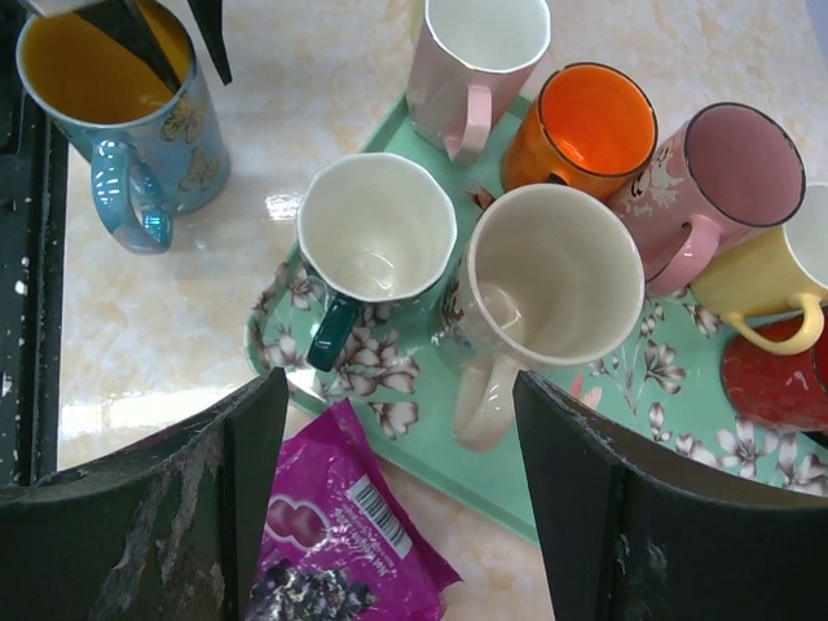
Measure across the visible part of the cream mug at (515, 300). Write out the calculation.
Real size: about 7.4 cm
Opposite edges: (469, 243), (568, 366)
Size in pixels = sqrt((568 - 469)^2 + (366 - 243)^2) = 158 px
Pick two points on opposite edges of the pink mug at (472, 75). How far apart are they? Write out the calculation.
Real size: about 7.4 cm
Opposite edges: (413, 62), (522, 86)
Size in pixels = sqrt((522 - 413)^2 + (86 - 62)^2) = 112 px
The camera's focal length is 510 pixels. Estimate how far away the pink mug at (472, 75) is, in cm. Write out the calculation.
Distance from the camera = focal length * real size / size in pixels = 510 * 7.4 / 112 = 33.7 cm
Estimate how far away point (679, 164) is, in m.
0.31
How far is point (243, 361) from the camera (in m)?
0.35
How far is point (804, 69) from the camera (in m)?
0.51
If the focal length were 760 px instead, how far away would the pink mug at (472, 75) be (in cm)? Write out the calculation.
Distance from the camera = focal length * real size / size in pixels = 760 * 7.4 / 112 = 50.2 cm
